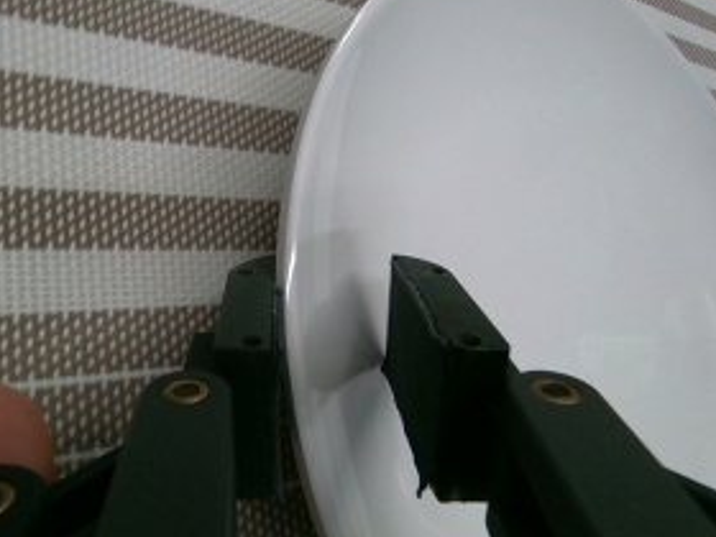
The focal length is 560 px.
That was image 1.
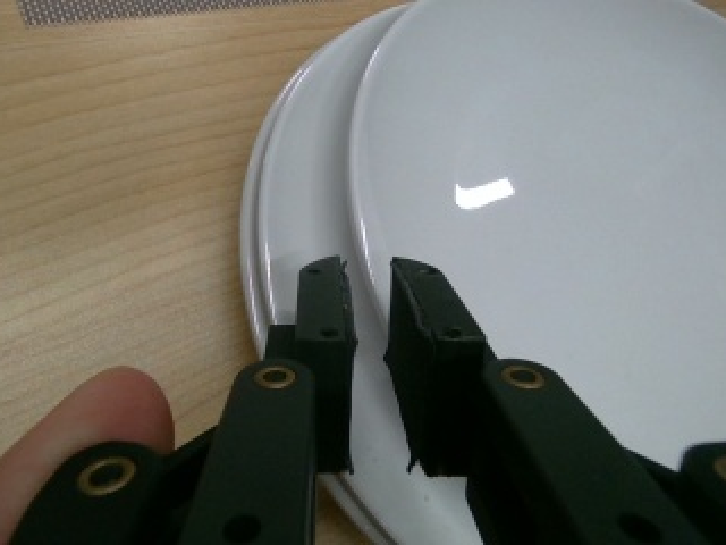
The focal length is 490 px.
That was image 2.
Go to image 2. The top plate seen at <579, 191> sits 0.181 m from the camera.
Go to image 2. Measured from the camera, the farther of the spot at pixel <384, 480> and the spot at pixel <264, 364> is the spot at pixel <384, 480>.
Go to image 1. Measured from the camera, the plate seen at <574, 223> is 0.169 m away.
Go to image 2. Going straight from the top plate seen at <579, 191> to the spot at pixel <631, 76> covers 0.057 m.
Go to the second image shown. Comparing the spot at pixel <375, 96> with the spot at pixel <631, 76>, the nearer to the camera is the spot at pixel <375, 96>.
